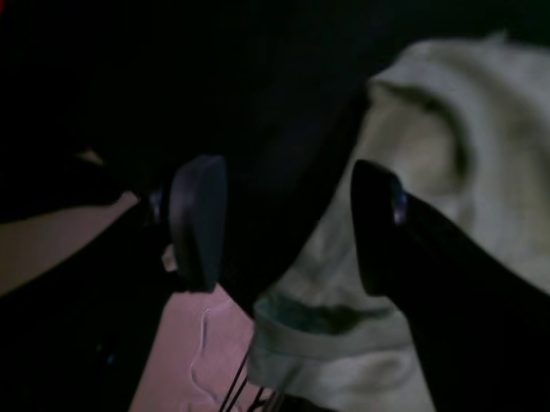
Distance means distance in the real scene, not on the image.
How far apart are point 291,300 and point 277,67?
5.70 inches

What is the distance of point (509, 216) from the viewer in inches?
6.41

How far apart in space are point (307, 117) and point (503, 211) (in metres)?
0.119

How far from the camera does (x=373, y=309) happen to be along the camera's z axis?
18.4 cm

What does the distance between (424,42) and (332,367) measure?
19.5cm

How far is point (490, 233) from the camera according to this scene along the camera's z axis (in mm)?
165

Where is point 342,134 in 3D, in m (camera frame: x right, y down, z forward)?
(0.039, -0.042, 0.183)

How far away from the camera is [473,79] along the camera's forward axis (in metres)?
0.159

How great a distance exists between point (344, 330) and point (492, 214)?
0.106 m

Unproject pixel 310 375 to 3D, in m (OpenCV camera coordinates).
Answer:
(0.023, 0.107, 0.196)

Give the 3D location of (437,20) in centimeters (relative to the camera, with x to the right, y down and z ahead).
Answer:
(8.5, -9.7, 16.1)

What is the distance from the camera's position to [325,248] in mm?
193

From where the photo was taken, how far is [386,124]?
0.175 m

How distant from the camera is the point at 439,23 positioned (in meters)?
0.161

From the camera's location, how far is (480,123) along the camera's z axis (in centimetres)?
16.1

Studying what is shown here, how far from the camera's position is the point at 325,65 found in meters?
0.181

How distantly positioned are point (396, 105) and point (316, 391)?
180 mm

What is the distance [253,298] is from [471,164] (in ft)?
0.509
